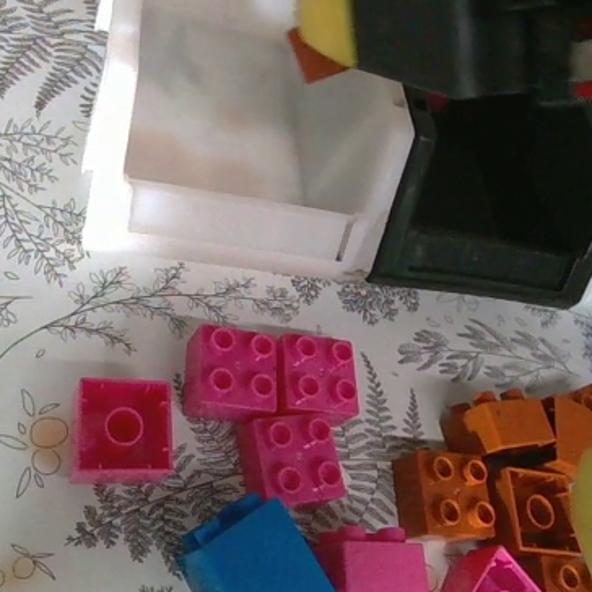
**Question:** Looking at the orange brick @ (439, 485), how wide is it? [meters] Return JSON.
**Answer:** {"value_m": 0.037}

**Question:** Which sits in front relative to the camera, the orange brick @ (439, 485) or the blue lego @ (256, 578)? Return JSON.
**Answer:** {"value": "blue lego"}

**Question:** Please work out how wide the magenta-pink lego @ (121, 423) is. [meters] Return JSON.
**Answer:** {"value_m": 0.032}

